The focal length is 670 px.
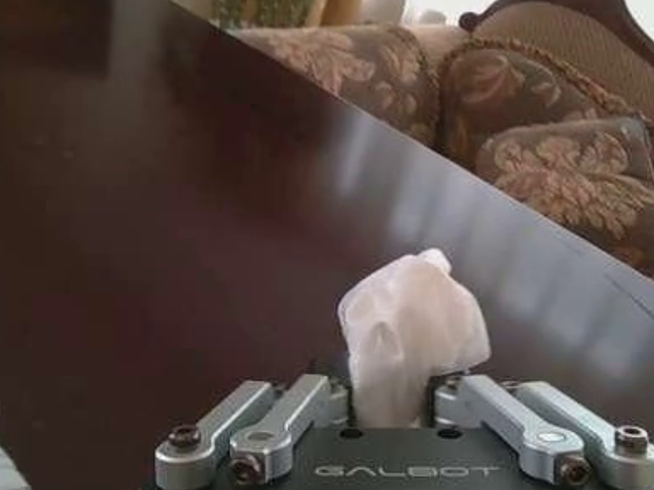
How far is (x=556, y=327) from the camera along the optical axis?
0.29 metres

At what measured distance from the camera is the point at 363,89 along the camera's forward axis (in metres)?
1.30

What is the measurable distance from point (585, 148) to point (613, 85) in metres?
0.28

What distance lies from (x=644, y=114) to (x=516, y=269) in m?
1.19

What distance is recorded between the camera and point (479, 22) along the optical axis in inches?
65.17

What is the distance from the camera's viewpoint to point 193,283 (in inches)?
10.49

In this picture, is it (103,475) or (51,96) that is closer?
(103,475)

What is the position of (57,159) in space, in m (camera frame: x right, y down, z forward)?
(-0.126, -0.041, 0.316)

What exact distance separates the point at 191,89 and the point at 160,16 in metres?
0.14

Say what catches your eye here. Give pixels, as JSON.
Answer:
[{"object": "white paper ball", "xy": [406, 330]}]

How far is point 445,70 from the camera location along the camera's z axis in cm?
147.3

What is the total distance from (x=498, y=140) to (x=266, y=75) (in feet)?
3.00

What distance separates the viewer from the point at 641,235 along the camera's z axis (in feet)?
3.56

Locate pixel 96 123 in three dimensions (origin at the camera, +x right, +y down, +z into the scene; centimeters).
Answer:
(-12.1, -6.4, 35.3)

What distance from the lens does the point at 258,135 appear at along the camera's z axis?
0.39m

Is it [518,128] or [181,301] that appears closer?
[181,301]

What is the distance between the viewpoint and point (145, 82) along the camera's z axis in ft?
1.36

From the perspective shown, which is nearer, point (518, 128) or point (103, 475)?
point (103, 475)
